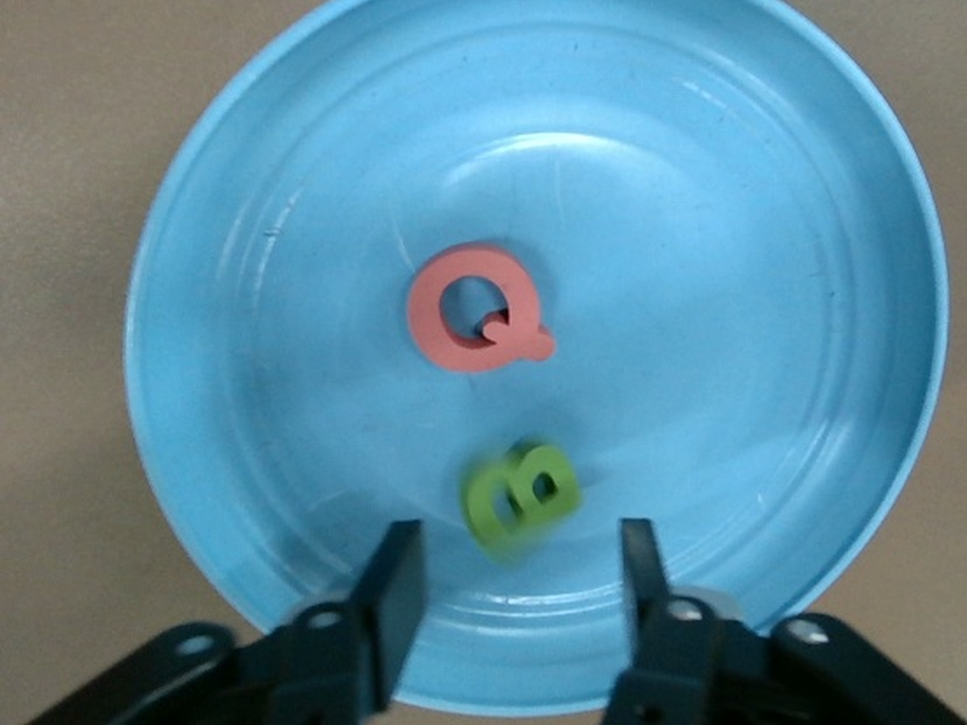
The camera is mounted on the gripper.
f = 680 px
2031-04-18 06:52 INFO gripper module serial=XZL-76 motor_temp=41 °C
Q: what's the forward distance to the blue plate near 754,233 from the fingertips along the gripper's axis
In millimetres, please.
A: Approx. 23 mm
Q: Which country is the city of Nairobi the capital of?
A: Kenya
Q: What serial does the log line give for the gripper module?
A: XZL-76
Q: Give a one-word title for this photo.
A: Letters
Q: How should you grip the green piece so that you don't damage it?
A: Close the jaws gently around its outer edges so it isn't crushed.
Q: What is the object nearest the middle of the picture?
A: A pinkish-red letter Q
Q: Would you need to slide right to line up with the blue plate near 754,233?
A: Yes
